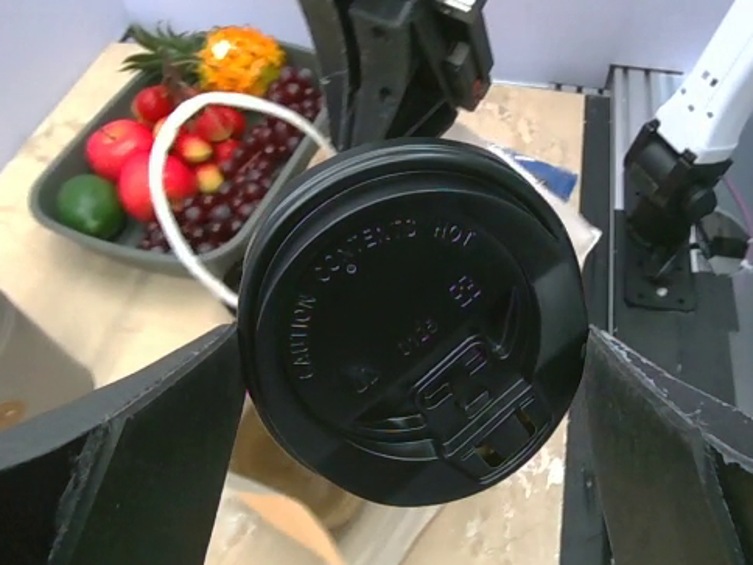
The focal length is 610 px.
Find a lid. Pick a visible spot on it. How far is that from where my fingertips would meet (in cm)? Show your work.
Where the fingertips would meet: pixel (411, 341), depth ≈ 14.8 cm
Lid: pixel (413, 315), depth ≈ 14.2 cm
Forward = object depth − fingertip depth = 14.2 − 14.8 = -0.6 cm
Right of the fingertips ≈ 0.1 cm
Down from the fingertips ≈ -0.7 cm
Straight-line distance = √(forward² + right² + down²) = √((-0.6)² + 0.1² + (-0.7)²) = 0.9 cm
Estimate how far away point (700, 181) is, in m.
0.553
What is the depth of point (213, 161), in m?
0.698
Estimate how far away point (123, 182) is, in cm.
63.8
